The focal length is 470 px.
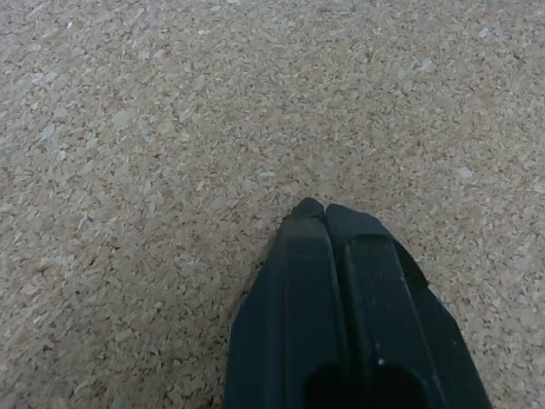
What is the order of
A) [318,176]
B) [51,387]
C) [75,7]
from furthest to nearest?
[75,7] → [318,176] → [51,387]

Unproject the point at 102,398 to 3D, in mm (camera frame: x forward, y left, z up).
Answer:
(90, 32, -37)

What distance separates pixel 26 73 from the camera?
124 mm

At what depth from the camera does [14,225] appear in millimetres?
104

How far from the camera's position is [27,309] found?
0.097 m

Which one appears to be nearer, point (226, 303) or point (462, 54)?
point (226, 303)

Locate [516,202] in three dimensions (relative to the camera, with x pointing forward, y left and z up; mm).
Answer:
(111, -60, 1)

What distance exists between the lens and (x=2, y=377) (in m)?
0.091

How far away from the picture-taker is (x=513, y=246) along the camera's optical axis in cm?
10.6

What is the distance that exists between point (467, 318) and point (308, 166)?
4.9cm

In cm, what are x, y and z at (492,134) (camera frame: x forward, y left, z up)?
(12.0, -5.8, 1.8)

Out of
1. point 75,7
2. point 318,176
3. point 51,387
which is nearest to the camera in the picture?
point 51,387

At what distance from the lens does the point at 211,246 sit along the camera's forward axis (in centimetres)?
10.4

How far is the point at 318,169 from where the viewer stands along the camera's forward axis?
0.113m

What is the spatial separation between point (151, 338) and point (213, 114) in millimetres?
56

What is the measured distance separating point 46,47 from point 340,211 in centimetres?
9.5

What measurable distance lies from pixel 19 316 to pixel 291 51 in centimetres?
9.4

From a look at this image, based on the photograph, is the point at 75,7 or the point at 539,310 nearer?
the point at 539,310

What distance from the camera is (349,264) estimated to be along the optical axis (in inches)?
2.94

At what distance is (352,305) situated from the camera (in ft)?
0.218

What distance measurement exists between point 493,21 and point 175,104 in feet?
0.332

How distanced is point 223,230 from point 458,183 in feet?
0.193

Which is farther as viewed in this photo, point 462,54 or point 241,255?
point 462,54
